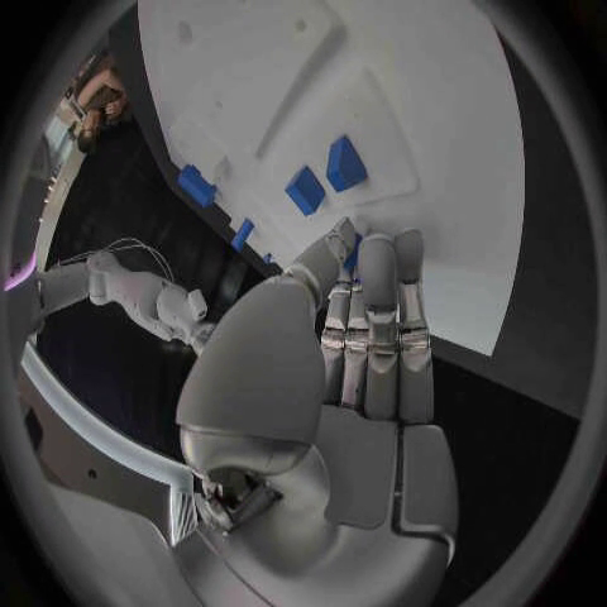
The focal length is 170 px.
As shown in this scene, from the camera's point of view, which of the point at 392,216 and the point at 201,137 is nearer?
the point at 392,216

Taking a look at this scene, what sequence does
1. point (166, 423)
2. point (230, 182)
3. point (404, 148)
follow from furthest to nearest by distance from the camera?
point (166, 423), point (230, 182), point (404, 148)

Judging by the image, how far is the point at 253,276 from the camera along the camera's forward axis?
1184 mm

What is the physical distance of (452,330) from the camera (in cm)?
14.0

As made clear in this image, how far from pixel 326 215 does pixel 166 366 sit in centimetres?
138.5

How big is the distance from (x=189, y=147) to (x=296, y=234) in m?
0.163

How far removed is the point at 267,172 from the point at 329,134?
80 millimetres

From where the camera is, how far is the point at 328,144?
8.1 cm

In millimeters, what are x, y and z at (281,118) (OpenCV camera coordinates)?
(-14, -91, 81)

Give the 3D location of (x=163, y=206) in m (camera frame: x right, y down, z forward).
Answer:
(-0.588, -0.324, 0.530)

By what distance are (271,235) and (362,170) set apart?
0.185 metres

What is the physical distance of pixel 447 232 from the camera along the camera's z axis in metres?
0.078

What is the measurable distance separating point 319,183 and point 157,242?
2.588ft

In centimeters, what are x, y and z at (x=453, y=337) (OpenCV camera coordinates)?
(16.1, 2.9, 14.4)

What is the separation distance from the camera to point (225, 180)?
0.193 metres

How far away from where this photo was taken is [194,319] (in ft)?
1.126

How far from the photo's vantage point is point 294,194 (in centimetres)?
10.4

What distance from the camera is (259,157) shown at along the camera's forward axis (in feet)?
0.408

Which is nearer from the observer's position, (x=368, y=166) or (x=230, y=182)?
(x=368, y=166)

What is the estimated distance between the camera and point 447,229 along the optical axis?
0.076m

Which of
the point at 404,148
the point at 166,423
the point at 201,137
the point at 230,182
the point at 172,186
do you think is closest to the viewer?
the point at 404,148

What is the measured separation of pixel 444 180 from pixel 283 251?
24.1 centimetres

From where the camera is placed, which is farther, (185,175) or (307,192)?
(185,175)
